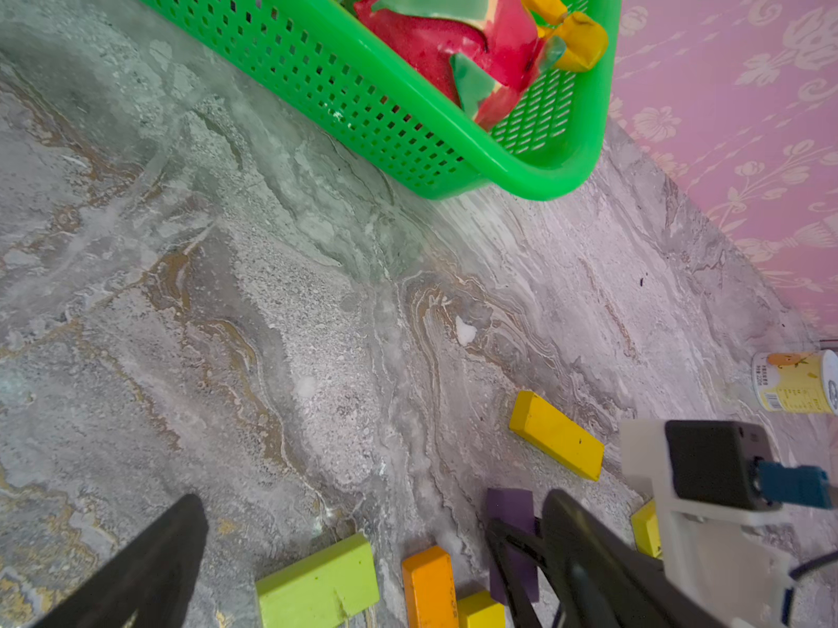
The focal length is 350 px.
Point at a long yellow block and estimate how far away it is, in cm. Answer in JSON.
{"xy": [541, 424], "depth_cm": 26.5}
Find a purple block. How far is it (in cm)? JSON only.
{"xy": [509, 502], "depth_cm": 24.2}
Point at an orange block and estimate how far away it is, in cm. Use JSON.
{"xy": [429, 583], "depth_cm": 20.6}
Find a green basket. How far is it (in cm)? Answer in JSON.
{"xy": [300, 44], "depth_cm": 16.7}
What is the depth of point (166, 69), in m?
0.197
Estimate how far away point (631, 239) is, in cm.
39.0
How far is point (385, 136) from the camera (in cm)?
20.1
